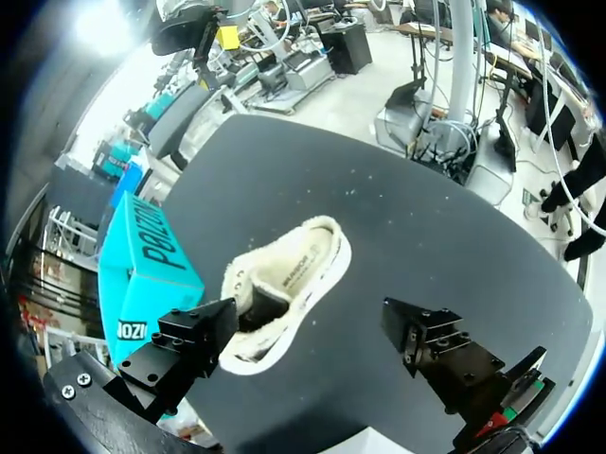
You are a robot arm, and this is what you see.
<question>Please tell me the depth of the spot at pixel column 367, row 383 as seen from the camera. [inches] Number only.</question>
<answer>7.8</answer>
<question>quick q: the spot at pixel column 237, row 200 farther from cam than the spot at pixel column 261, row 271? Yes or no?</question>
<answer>yes</answer>
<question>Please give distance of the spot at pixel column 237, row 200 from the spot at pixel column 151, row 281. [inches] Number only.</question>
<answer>9.1</answer>
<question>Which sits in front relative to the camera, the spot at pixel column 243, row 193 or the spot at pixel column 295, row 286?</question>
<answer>spot at pixel column 295, row 286</answer>
